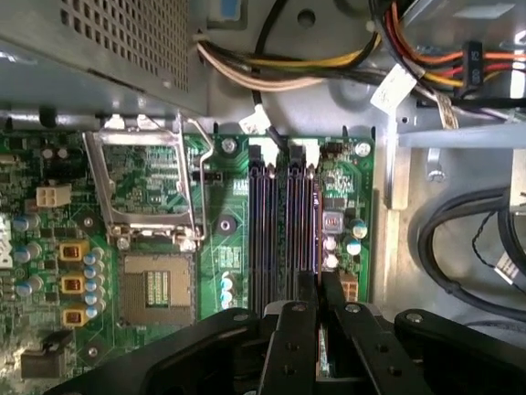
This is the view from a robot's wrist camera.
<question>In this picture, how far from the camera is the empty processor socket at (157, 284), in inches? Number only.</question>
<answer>7.9</answer>
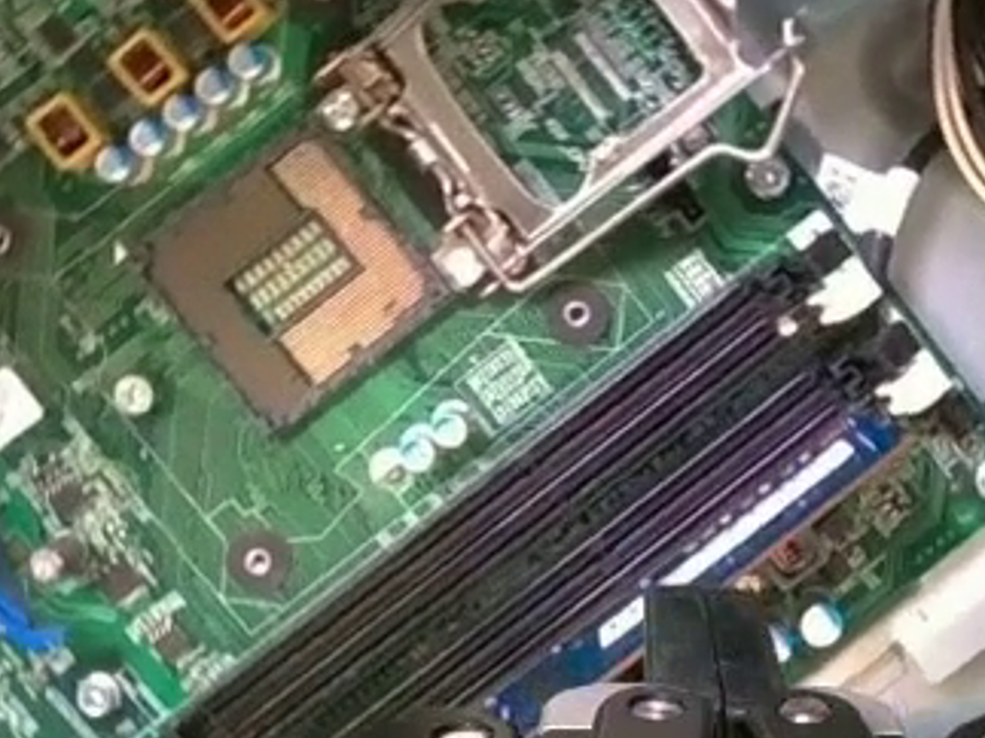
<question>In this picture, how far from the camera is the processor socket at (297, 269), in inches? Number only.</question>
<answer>8.7</answer>
